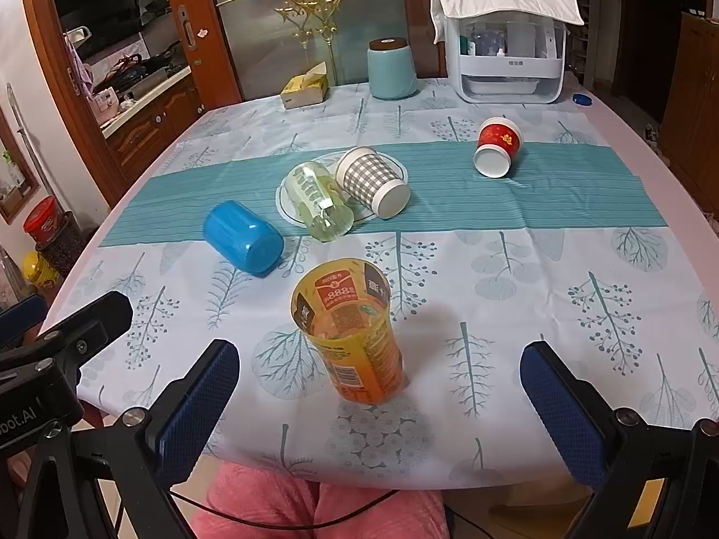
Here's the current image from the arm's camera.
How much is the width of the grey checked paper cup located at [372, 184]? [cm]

7.4 centimeters

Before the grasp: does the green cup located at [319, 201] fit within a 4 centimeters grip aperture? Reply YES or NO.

NO

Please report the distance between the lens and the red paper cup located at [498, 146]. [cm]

54.9 centimeters

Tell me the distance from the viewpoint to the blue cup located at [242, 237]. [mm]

462 millimeters

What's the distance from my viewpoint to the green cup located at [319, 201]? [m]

0.494 meters

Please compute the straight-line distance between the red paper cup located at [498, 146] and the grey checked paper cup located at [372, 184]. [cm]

23.6 centimeters

